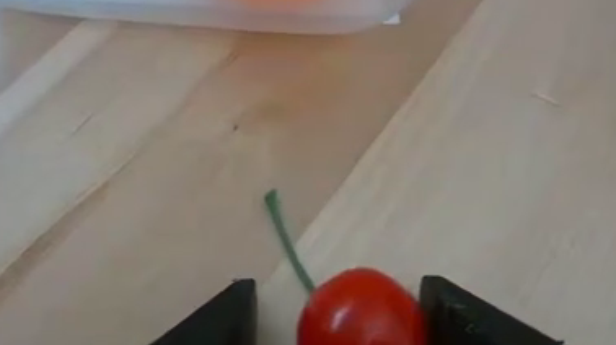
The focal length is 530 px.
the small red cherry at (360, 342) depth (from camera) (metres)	0.086
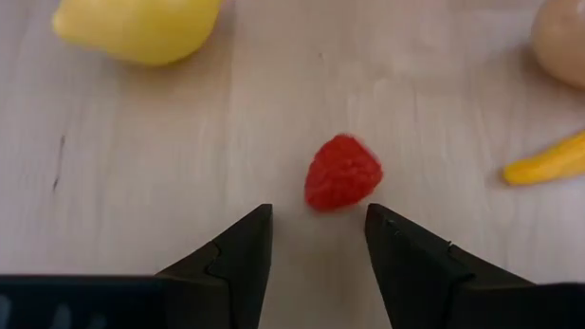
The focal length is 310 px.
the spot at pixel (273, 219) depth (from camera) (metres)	0.111
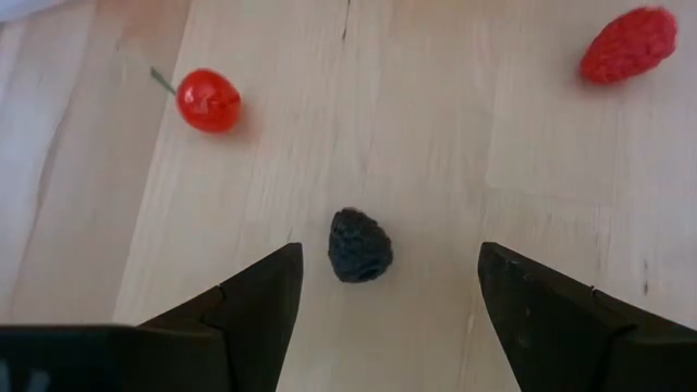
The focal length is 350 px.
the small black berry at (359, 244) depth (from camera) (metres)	0.121
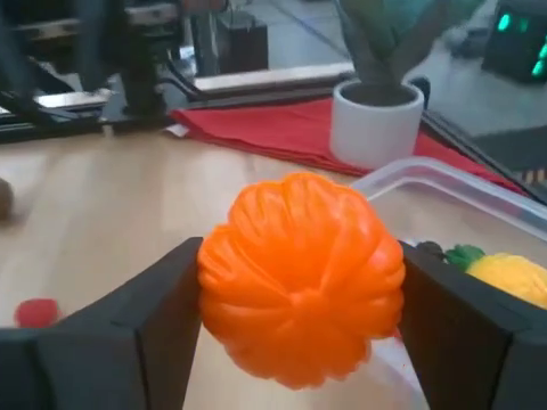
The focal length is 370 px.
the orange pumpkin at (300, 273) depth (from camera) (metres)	0.078
